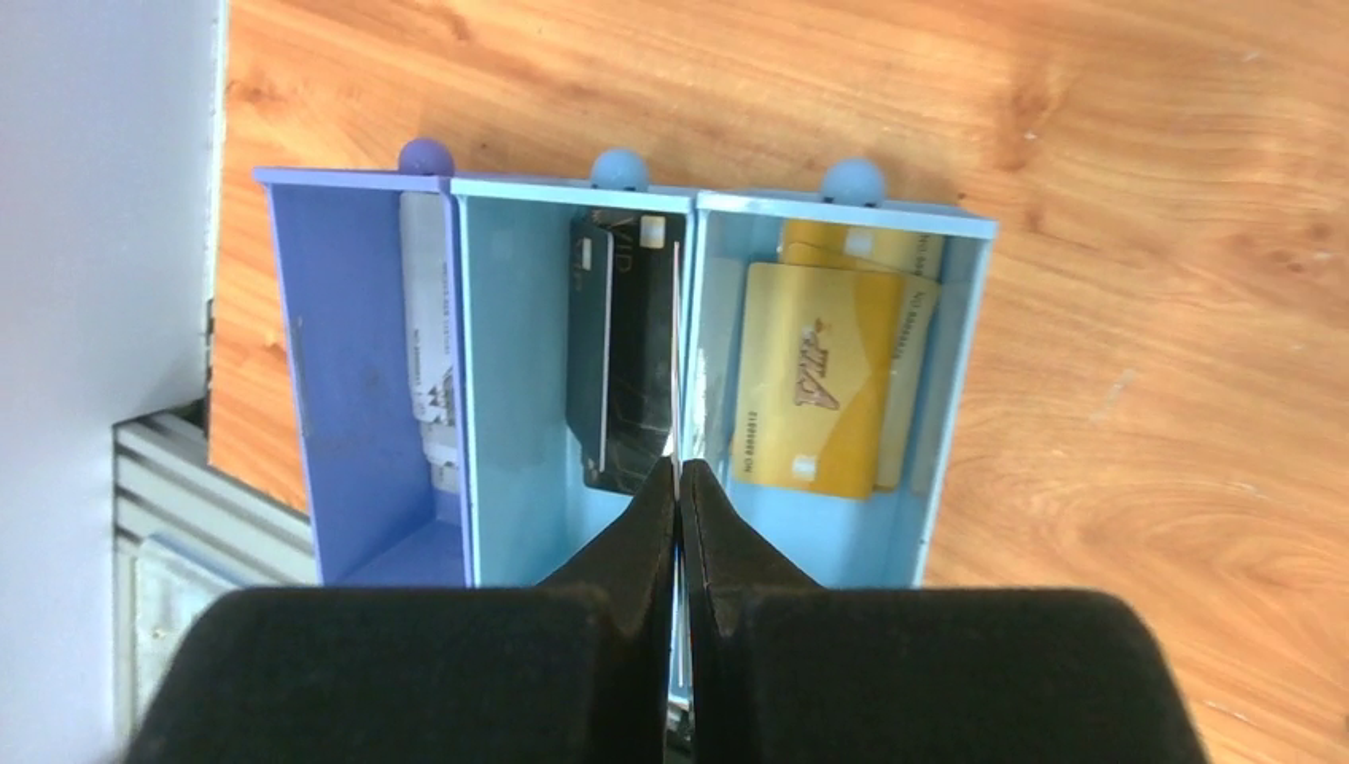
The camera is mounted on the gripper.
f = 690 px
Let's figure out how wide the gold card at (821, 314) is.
5.4 cm
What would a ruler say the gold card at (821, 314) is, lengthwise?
8.5 cm
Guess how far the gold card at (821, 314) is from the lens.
24.6 cm
